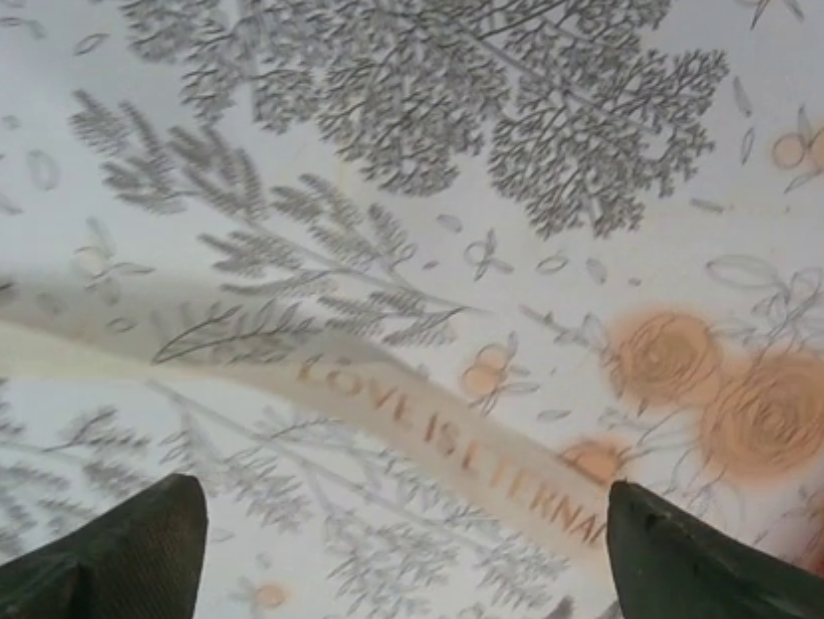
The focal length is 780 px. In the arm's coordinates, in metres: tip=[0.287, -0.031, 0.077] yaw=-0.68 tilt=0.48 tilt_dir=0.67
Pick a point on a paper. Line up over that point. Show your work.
Paper: at (454, 450)
Spot straight below the gripper: (376, 362)
Offset right in the image: about 0.023 m
Offset up in the image: about -0.028 m
Image right, in the arm's axes = (cos(yaw), sin(yaw)) = (cos(-0.68), sin(-0.68)) = (0.778, -0.629)
Image up, in the arm's axes = (-sin(yaw), cos(yaw)) = (0.629, 0.778)
Move = offset right * image right + offset up * image up = 0.023 * (0.778, -0.629) + (-0.028) * (0.629, 0.778) = (0.000, -0.036) m
New position = tip + move = (0.287, -0.031) + (0.000, -0.036) = (0.287, -0.067) m
Length of the move = sqrt(0.000^2 + (-0.036)^2) = 0.036 m
Lined up already (within 0.02 m)? 0.036 >= 0.02, so no
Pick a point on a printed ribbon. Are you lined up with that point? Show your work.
Printed ribbon: at (367, 381)
Spot straight below the gripper: (376, 362)
Offset right in the image: about -0.003 m
Offset up in the image: about -0.005 m
Image right, in the arm's axes = (cos(yaw), sin(yaw)) = (cos(-0.68), sin(-0.68)) = (0.778, -0.629)
Image up, in the arm's axes = (-sin(yaw), cos(yaw)) = (0.629, 0.778)
Move = offset right * image right + offset up * image up = -0.003 * (0.778, -0.629) + (-0.005) * (0.629, 0.778) = (-0.005, -0.002) m
New position = tip + move = (0.287, -0.031) + (-0.005, -0.002) = (0.282, -0.033) m
Length of the move = sqrt((-0.005)^2 + (-0.002)^2) = 0.005 m
Lined up (within 0.02 m)? 0.005 < 0.02, so yes
